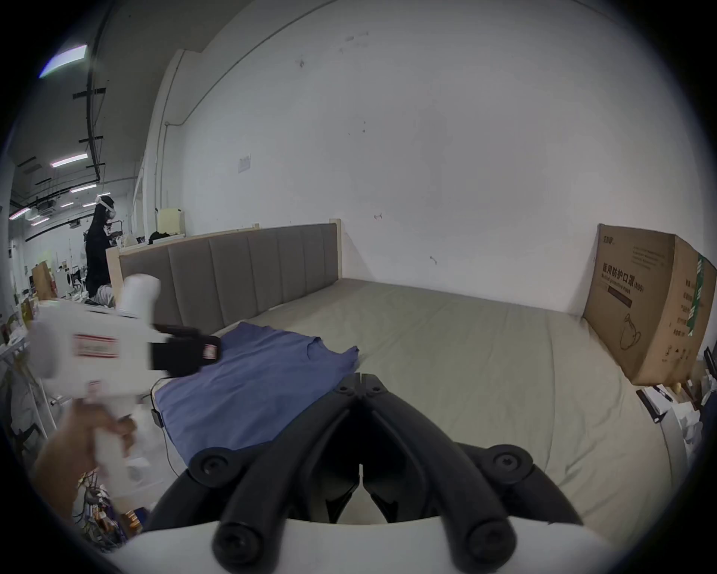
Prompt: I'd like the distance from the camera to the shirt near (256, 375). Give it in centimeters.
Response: About 47.0 cm.

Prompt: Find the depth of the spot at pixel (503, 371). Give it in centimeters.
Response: About 45.6 cm.

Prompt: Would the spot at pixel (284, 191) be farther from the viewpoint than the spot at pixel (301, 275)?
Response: Yes.

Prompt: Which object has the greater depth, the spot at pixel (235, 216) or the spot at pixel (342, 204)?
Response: The spot at pixel (235, 216).

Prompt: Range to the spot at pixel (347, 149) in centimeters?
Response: About 113.7 cm.

